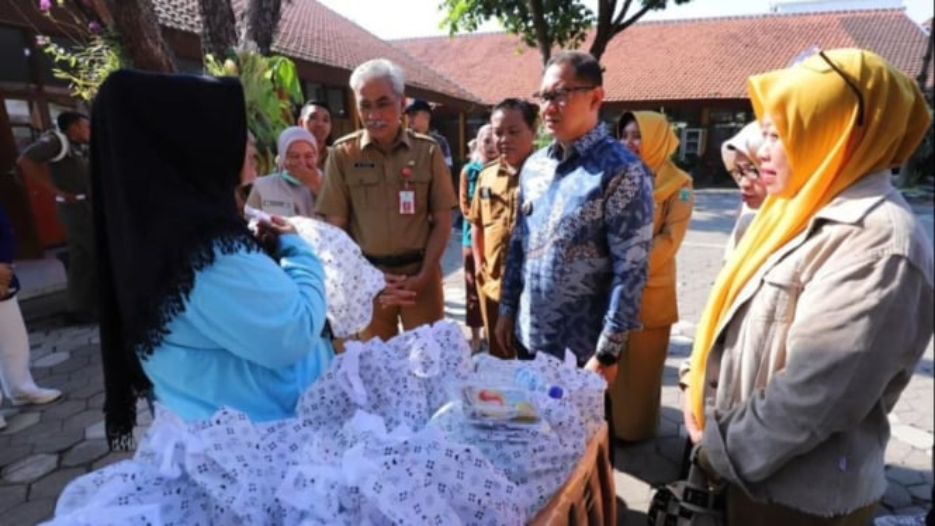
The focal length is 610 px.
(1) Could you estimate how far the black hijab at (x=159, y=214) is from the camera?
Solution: About 1.23 metres.
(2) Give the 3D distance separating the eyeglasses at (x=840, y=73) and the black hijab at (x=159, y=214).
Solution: About 1.42 metres.
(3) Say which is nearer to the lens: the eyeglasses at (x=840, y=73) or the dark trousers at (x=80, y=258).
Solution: The eyeglasses.
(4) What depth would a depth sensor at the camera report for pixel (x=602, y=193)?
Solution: About 1.79 metres.
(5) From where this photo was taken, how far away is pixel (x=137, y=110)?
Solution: About 1.23 metres.
